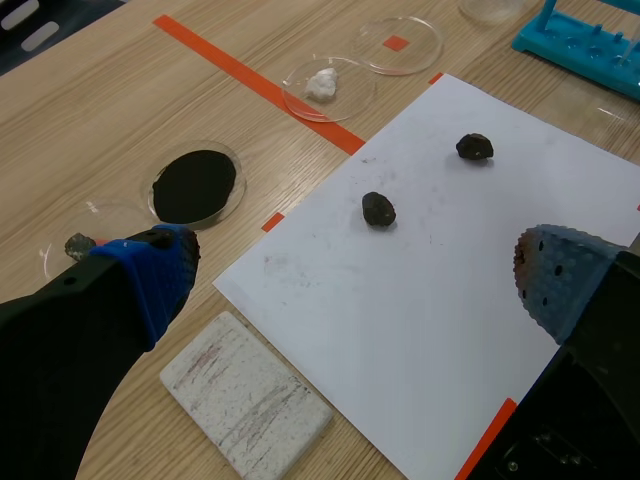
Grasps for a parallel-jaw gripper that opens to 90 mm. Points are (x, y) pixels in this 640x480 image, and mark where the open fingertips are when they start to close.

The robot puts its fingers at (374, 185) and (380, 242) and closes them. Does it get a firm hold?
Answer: Yes

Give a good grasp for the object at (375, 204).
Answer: [[358, 231], [393, 197]]

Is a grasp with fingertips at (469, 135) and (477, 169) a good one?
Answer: Yes

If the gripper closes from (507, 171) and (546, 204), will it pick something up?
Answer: No

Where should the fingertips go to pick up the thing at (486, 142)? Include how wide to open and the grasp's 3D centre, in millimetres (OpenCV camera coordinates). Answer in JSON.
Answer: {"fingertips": [[443, 152], [503, 148]], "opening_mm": 49, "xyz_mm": [124, -80, 326]}

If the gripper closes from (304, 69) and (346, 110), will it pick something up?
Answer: Yes

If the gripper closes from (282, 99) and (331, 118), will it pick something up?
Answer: No

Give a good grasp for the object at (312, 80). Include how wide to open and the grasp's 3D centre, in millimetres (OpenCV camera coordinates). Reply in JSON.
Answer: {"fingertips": [[296, 88], [346, 86]], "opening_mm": 49, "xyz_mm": [-2, -155, 380]}

